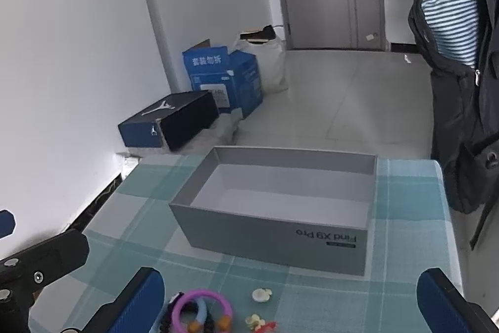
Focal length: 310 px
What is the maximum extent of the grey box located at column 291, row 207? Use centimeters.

19.7 cm.

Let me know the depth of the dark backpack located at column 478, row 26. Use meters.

0.352 m.

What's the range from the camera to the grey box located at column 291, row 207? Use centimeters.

32.9 cm.

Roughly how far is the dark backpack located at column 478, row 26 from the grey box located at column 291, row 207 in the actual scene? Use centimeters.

38.2 cm.

